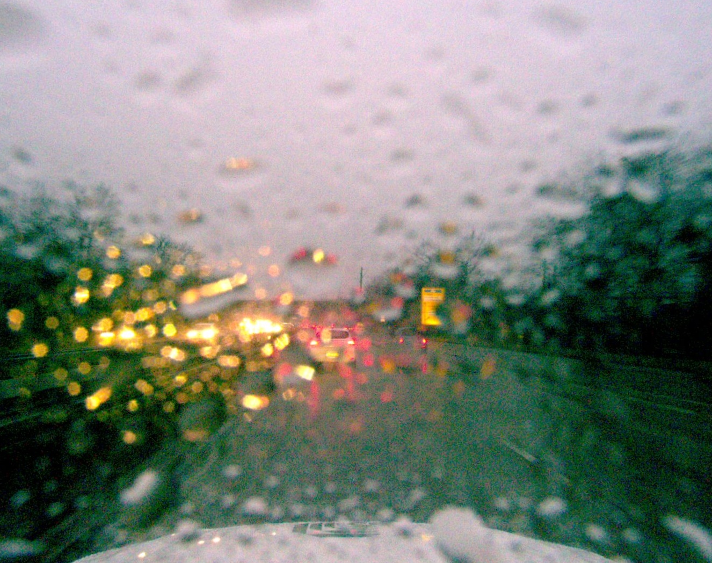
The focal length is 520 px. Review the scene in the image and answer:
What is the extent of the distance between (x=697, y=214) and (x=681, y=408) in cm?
1910

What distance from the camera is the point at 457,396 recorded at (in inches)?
2326

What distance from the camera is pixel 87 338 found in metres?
42.8

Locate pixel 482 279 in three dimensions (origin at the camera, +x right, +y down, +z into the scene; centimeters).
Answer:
(1413, -8, 5995)

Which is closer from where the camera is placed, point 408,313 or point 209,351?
point 209,351

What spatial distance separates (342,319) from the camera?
17.9m

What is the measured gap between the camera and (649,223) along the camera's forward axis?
29.6 metres

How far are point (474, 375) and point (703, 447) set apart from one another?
5411 cm

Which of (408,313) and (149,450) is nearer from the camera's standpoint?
(149,450)

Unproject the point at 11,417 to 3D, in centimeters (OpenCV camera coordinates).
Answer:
(-322, 125, 459)

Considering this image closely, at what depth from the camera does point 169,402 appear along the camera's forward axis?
367 inches

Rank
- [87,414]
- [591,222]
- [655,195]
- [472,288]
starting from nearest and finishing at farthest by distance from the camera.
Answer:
1. [87,414]
2. [655,195]
3. [591,222]
4. [472,288]

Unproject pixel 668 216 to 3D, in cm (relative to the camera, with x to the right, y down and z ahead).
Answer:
(1706, -341, 3004)

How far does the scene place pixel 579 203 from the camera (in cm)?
3388

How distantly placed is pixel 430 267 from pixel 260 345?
133 feet

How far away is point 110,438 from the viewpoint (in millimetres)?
6352

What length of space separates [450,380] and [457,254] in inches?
560

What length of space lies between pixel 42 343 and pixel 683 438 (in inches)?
1533

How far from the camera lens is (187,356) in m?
10.7

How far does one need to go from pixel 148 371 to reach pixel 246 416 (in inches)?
83.4

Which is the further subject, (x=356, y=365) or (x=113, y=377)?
(x=356, y=365)

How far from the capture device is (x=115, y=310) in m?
50.0

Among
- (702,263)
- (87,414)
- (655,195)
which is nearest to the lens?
(87,414)
